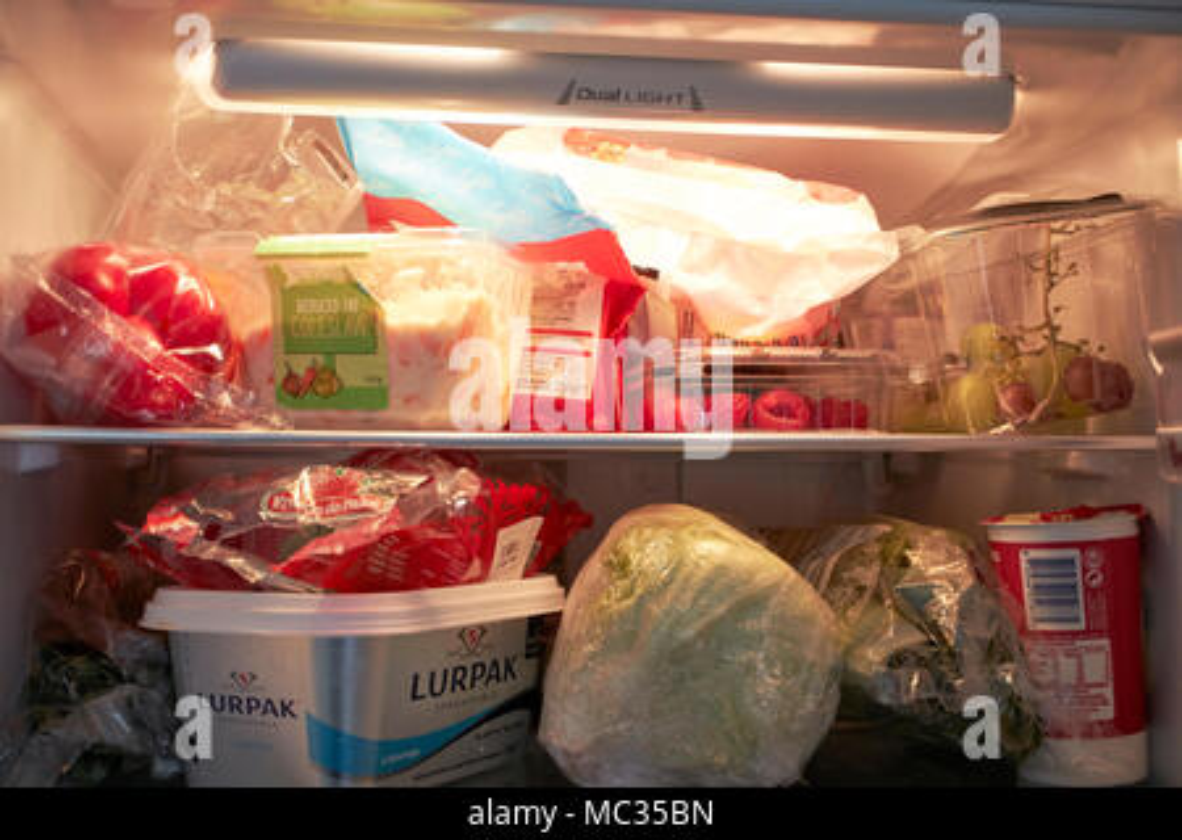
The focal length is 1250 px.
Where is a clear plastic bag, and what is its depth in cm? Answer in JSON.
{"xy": [355, 526], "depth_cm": 53.9}
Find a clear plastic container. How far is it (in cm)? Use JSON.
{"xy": [1017, 324], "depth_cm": 60.4}
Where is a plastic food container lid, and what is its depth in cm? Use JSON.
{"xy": [350, 607], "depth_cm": 52.6}
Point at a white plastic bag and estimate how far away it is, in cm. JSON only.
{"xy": [721, 227], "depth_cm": 61.4}
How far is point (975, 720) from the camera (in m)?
0.558
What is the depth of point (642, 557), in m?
0.562
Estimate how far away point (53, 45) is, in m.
0.533
